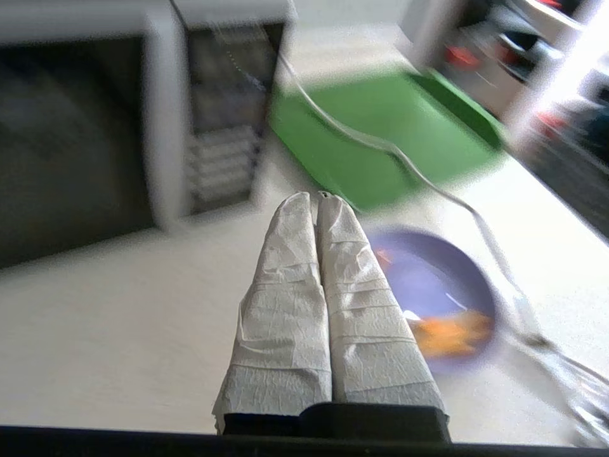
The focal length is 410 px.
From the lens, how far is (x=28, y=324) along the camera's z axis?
378 millimetres

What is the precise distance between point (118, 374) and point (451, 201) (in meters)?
0.500

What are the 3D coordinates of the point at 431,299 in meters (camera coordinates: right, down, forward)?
(0.158, 0.089, 0.523)

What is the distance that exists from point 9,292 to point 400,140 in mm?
571

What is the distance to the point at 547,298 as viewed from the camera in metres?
0.560

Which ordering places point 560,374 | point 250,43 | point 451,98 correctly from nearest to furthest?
1. point 250,43
2. point 560,374
3. point 451,98

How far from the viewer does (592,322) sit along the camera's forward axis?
551 mm

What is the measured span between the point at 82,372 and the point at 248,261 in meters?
0.198

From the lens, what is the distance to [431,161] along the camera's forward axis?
0.656 metres

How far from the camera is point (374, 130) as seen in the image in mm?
672

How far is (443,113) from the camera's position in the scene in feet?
2.401

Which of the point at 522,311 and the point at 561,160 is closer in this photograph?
the point at 522,311

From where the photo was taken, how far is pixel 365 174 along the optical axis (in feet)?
2.005

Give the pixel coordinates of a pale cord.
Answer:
(405,159)

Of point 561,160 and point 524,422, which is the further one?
point 561,160

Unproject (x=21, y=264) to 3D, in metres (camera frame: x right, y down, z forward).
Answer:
(-0.294, 0.037, 0.400)

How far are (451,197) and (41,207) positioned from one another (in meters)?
0.535

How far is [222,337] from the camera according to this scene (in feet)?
1.330
